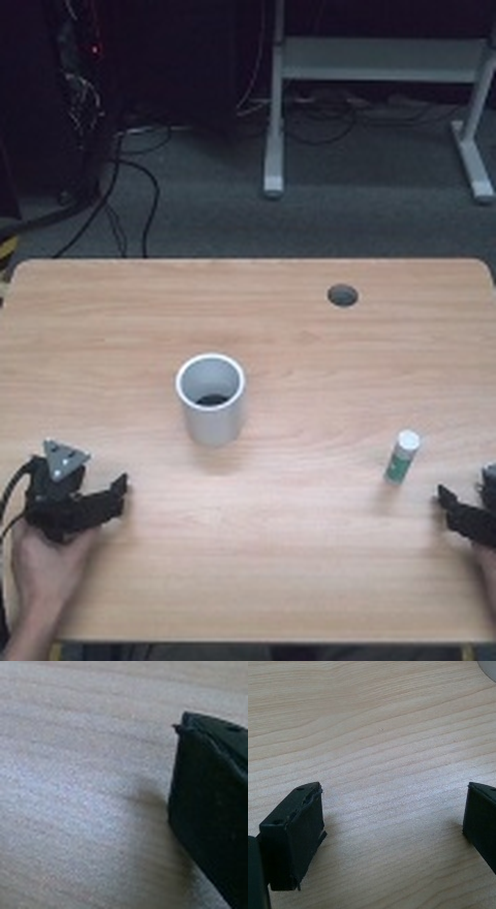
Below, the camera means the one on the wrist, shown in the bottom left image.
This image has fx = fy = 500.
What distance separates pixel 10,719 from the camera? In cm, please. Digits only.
11.4
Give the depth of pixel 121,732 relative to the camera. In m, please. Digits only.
0.120
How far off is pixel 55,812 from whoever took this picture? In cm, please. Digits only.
10.8
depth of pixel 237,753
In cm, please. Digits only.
8.1
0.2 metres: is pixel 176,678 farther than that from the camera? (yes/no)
no
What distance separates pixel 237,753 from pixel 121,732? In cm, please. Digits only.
4.3
